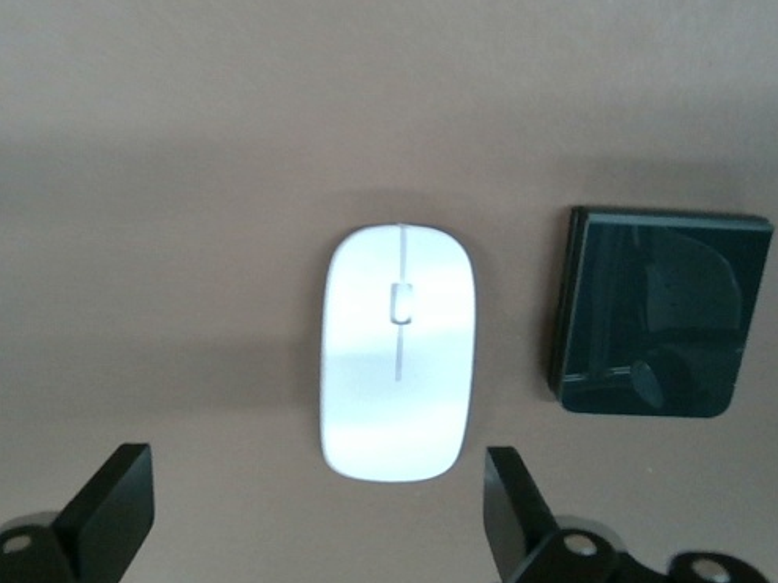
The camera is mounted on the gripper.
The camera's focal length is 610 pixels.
Q: The mouse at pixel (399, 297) — how far ahead of the fingertips along the approach axis?
Options: 13.3 cm | 6.2 cm
A: 6.2 cm
Q: you need to point at the mouse - up or down in your camera picture?
Options: down | up
A: up
Q: Is the mouse left or right of the robot hand?
Options: right | left
A: right
